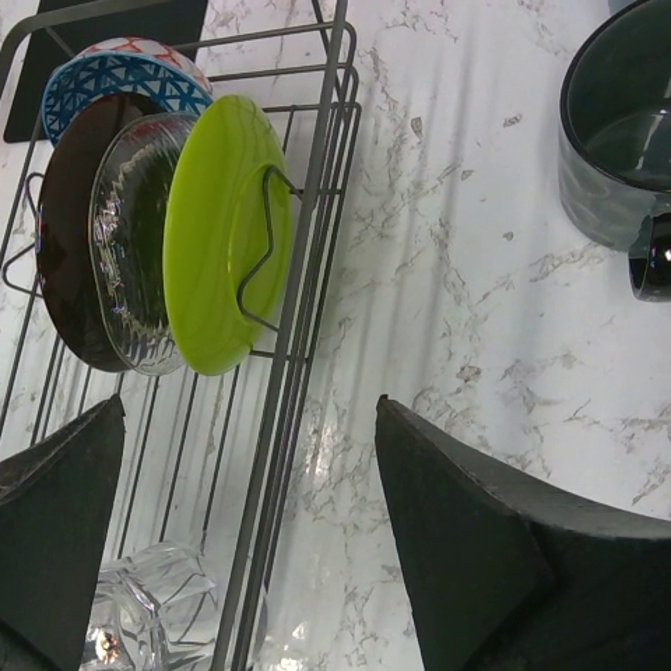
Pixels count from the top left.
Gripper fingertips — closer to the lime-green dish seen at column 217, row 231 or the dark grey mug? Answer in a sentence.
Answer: Weighing the lime-green dish against the dark grey mug, the one closer to the hand is the lime-green dish.
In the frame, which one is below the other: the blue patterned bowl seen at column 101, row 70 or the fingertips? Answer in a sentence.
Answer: In the frame, the fingertips are below the blue patterned bowl seen at column 101, row 70.
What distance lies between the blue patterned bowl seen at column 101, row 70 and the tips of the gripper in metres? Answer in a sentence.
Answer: The blue patterned bowl is located 0.248 m from the end effector's fingertips.
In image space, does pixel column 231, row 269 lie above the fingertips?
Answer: Yes.
